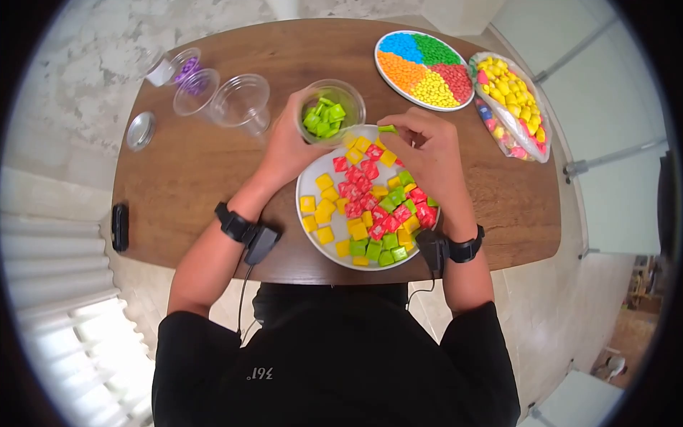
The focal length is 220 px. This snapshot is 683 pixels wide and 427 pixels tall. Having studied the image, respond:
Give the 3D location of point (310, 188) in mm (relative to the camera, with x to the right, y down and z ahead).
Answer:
(-49, -40, 343)

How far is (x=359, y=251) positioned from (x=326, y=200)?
90 mm

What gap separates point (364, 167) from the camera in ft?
1.136

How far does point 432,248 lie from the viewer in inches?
11.41

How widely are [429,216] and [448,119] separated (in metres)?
0.213

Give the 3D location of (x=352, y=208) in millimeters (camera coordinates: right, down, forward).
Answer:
(17, -7, 329)

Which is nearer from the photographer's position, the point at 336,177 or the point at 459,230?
the point at 459,230

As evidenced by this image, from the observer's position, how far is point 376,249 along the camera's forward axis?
1.085 ft

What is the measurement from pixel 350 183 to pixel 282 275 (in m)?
0.348

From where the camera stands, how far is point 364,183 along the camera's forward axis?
1.114 feet

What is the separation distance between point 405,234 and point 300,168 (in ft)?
0.608

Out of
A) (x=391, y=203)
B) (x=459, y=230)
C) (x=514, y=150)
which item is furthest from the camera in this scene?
(x=514, y=150)

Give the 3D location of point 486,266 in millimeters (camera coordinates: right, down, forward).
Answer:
(235, 88, 296)

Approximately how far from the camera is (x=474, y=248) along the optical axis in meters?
0.262

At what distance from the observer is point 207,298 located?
0.288m

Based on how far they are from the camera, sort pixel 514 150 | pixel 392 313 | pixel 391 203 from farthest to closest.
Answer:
pixel 392 313
pixel 514 150
pixel 391 203

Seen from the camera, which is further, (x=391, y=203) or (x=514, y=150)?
(x=514, y=150)

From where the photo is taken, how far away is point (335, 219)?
1.113ft

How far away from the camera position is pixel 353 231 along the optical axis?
33.0 centimetres

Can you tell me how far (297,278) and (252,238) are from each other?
27.7cm

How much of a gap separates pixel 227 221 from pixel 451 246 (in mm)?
317

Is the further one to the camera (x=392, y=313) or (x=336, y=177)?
(x=392, y=313)

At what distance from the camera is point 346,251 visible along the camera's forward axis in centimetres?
33.2
